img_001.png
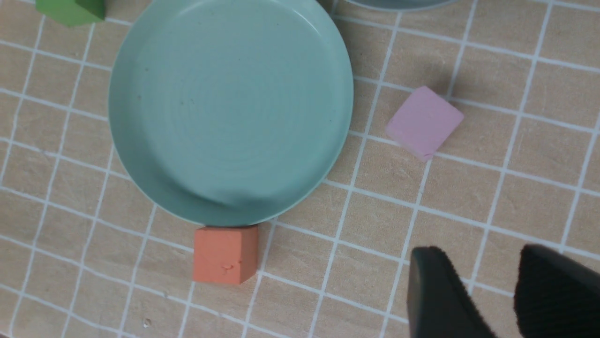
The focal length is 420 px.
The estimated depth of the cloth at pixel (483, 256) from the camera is 29 cm.
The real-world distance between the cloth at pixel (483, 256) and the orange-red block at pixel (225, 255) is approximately 18 cm.
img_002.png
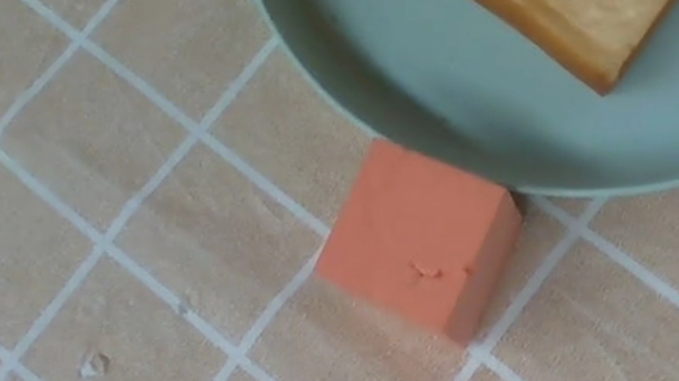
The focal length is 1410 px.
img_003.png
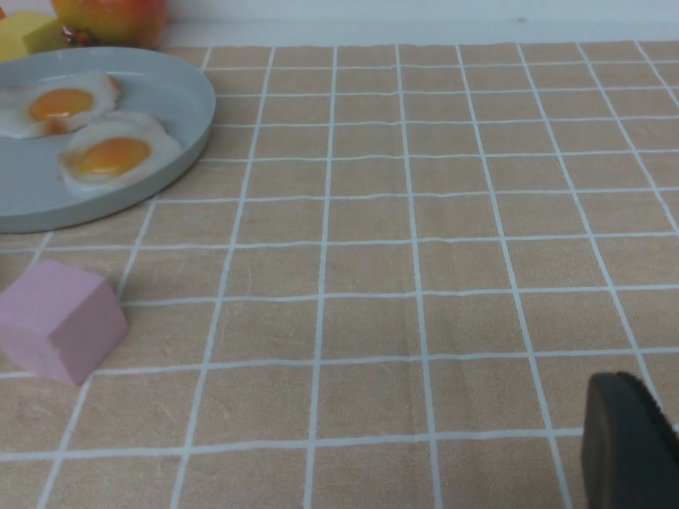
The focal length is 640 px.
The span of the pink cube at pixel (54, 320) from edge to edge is 5 cm.
